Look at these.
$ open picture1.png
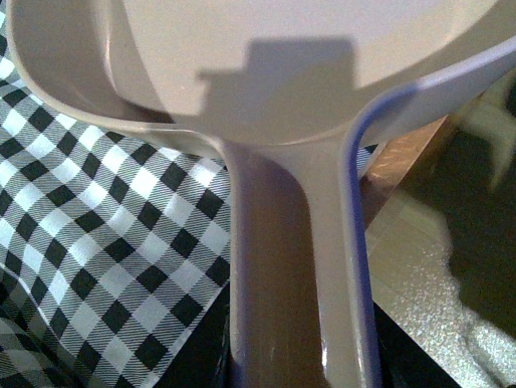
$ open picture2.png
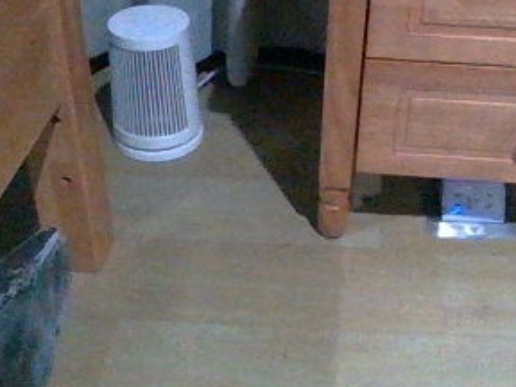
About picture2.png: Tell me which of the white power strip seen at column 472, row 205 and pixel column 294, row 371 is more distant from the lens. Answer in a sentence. That's the white power strip seen at column 472, row 205.
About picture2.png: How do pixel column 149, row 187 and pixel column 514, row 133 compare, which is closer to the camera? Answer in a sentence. It looks like pixel column 514, row 133 is nearer.
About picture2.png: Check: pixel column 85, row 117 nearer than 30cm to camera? No.
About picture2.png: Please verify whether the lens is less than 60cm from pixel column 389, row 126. No.
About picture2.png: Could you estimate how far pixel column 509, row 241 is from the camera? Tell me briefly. Around 89.1cm.
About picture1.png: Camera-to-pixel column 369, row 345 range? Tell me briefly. 7.2cm from the camera.
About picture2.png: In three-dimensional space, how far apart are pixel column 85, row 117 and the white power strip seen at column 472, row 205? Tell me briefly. 50.9cm or so.
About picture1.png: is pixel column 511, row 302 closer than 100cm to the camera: Yes.
